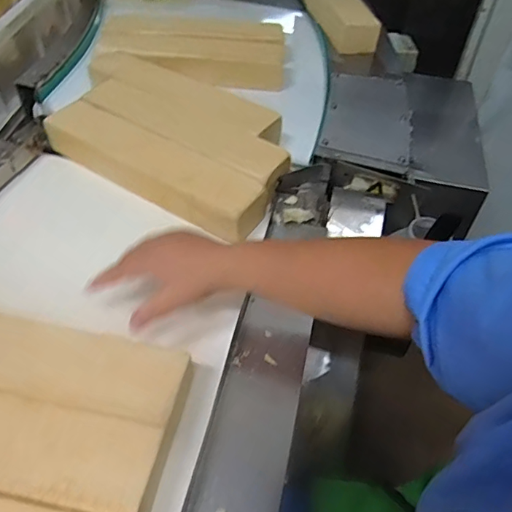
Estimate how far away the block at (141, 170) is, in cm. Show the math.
Opposite edges: (54, 113), (260, 221)
True size ≈ 33.4 cm
Size in pixels = √((260 − 54)² + (221 − 113)²) = 233 px
Focal length ≈ 470 px
Distance = focal length × true size ÷ size in pixels = 470 × 33.4 ÷ 233 = 67.4 cm
